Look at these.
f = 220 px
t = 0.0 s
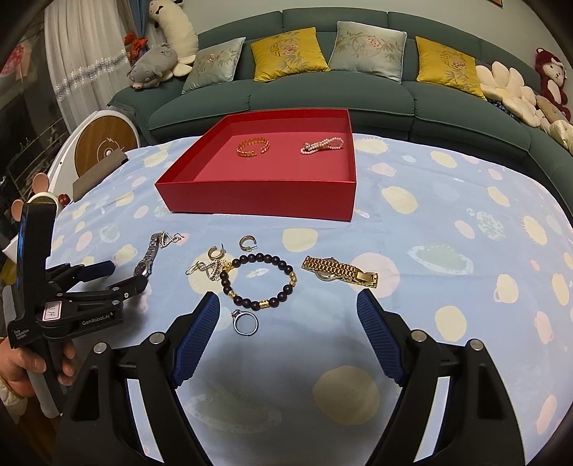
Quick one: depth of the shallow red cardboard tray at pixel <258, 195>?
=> 22.3 centimeters
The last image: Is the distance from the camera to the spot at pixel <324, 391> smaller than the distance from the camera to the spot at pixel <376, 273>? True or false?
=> true
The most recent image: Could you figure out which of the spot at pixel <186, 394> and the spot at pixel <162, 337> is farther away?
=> the spot at pixel <186, 394>
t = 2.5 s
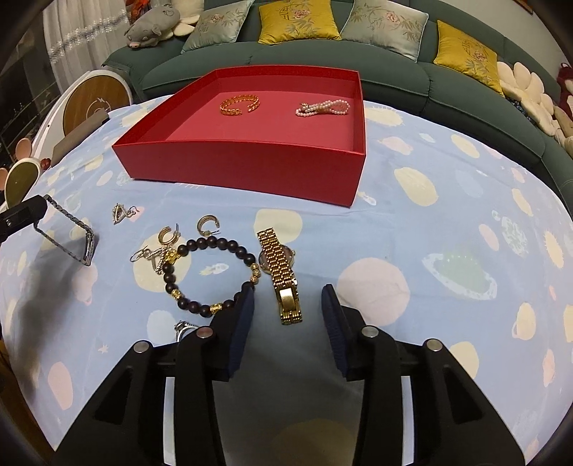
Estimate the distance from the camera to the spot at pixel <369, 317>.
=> 11.6 centimeters
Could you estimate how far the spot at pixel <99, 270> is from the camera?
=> 13.9 centimeters
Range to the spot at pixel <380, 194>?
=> 16.9 centimeters
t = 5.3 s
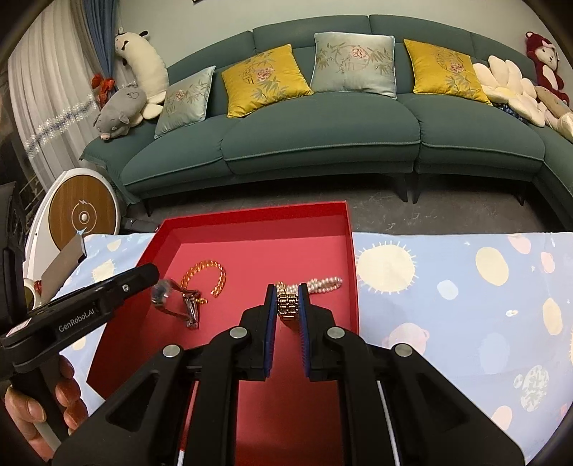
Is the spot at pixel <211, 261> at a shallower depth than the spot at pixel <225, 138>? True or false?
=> true
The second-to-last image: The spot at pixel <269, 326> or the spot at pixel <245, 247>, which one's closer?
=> the spot at pixel <269, 326>
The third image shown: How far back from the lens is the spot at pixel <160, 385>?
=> 4.6 centimeters
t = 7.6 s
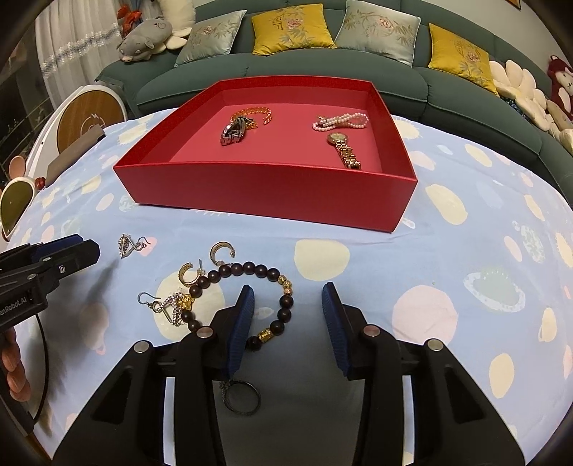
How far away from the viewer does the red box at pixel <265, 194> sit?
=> 14.3 centimeters
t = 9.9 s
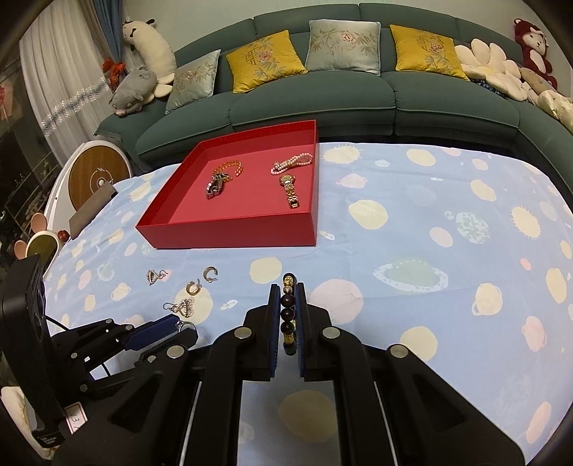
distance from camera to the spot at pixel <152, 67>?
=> 114.8 centimeters
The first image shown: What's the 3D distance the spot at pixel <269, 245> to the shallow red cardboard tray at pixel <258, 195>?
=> 5.2 centimeters
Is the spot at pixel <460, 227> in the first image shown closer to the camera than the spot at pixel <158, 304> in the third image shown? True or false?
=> false
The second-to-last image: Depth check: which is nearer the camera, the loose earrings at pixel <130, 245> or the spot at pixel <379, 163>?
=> the loose earrings at pixel <130, 245>
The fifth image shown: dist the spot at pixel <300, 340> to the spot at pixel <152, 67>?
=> 205.7 centimeters
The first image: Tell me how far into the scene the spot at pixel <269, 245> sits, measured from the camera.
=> 21.7 centimeters
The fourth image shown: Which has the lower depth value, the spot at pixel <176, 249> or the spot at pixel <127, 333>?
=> the spot at pixel <127, 333>
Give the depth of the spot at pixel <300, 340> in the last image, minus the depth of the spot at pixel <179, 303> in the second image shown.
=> -4.6 centimeters
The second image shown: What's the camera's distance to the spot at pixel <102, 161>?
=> 24.5 centimeters
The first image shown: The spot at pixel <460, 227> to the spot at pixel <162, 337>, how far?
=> 28.4 centimeters
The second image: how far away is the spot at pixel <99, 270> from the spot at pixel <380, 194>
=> 25.3 centimeters
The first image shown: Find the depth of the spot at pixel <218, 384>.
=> 13.0 centimeters
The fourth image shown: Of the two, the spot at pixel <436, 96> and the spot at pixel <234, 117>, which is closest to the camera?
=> the spot at pixel <234, 117>
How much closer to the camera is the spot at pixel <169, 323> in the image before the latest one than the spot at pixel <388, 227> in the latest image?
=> 10.9 centimeters
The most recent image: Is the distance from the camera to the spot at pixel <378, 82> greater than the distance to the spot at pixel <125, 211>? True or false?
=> true
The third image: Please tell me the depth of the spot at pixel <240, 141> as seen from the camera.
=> 73.1 centimeters
